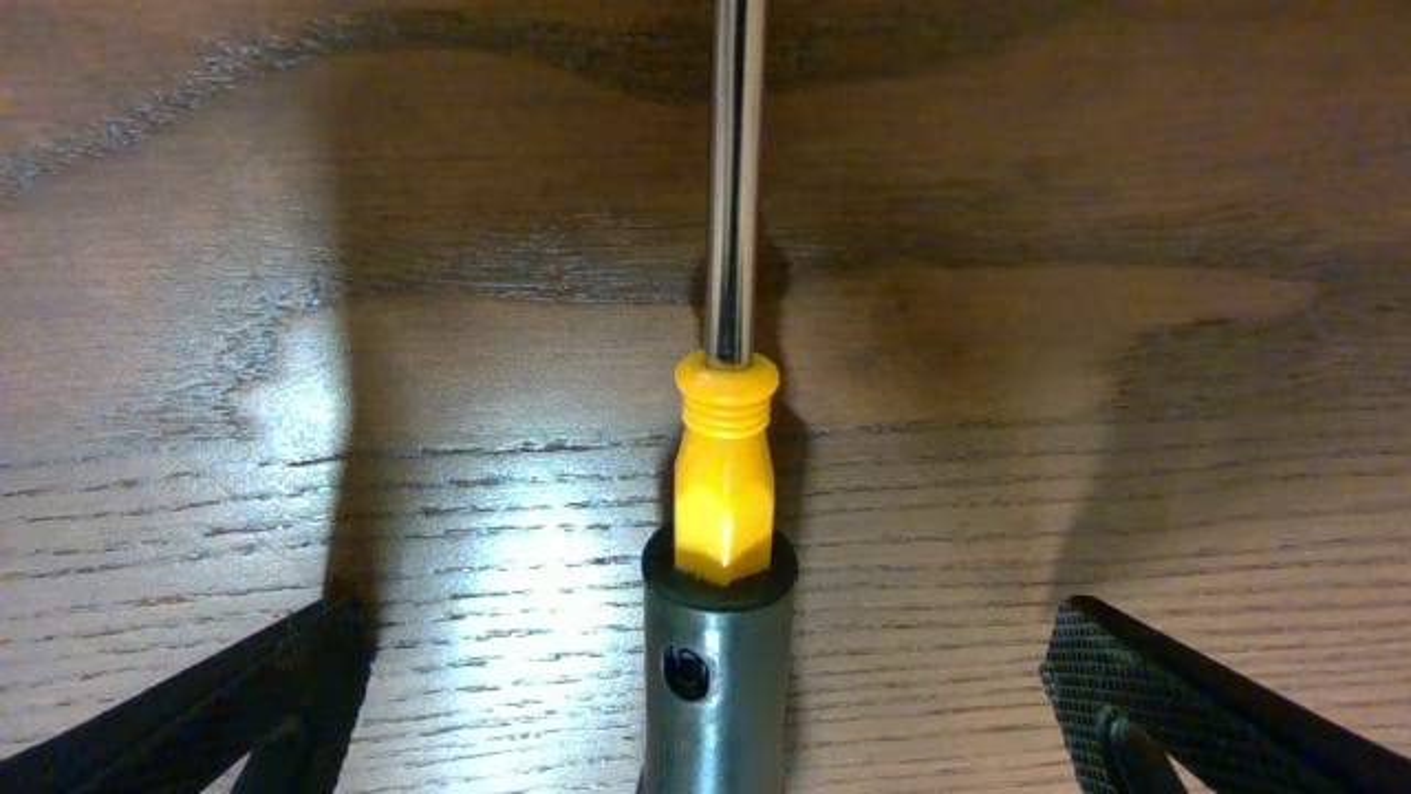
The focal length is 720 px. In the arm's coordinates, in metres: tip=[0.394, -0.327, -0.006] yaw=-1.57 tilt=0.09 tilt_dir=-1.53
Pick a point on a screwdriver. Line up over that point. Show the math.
Screwdriver: pixel (717, 561)
Where the gripper would land: (697, 656)
Gap right in the picture ≈ 0.001 m
Gap up in the picture ≈ 0.023 m
Picture right, in the arm's axes = (cos(yaw), sin(yaw)) = (cos(-1.57), sin(-1.57)) = (0.001, -1.000)
Picture up, in the arm's axes = (-sin(yaw), cos(yaw)) = (1.000, 0.001)
Move = gap right × picture right + gap up × picture up = 0.001 × (0.001, -1.000) + 0.023 × (1.000, 0.001) = (0.023, -0.001) m
Goal = tip + move = (0.394, -0.327) + (0.023, -0.001) = (0.417, -0.328) m
Distance to move = √(0.023² + (-0.001)²) = 0.023 m
Lined up before the move (within 0.02 m)? 0.023 ≥ 0.02, so no
